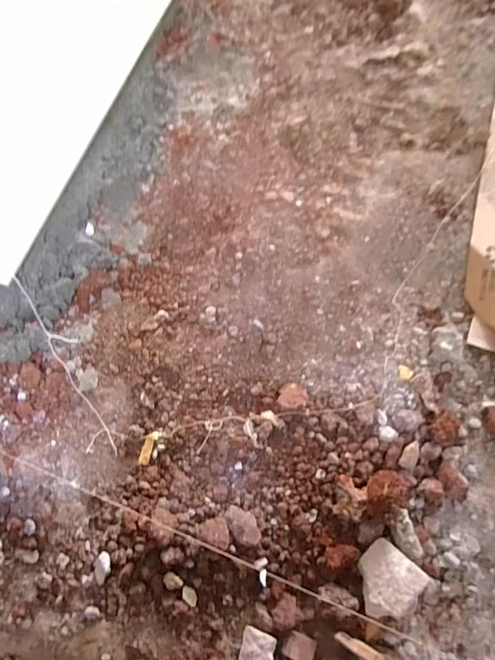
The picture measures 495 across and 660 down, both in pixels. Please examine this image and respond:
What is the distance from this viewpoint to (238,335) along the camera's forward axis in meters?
0.677

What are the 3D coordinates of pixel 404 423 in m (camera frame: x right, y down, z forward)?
(0.225, 0.135, 0.634)

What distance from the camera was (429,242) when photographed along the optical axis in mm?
742

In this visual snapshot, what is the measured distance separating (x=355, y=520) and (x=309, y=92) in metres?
0.727

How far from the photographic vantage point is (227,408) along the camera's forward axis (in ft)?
2.120

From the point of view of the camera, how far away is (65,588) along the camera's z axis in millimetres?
542

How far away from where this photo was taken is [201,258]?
2.442 ft

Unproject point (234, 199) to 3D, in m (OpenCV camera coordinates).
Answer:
(-0.023, -0.217, 0.767)

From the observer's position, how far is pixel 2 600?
548 millimetres

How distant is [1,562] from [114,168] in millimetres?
630

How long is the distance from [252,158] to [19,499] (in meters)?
0.654

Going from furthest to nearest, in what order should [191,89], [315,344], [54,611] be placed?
[191,89], [315,344], [54,611]

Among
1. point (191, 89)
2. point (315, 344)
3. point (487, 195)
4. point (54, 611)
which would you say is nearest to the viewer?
point (54, 611)

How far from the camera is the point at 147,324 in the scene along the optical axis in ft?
2.285

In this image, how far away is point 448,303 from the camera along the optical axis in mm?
718

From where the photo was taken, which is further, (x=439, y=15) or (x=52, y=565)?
(x=439, y=15)

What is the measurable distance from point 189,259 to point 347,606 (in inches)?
21.95

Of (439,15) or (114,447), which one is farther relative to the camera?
(439,15)

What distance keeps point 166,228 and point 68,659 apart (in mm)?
644

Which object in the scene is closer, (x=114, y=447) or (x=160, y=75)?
(x=114, y=447)

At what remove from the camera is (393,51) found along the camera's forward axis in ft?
2.853

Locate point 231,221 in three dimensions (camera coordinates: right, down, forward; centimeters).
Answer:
(-2.8, -17.8, 75.4)

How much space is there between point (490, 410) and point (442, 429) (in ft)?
0.285
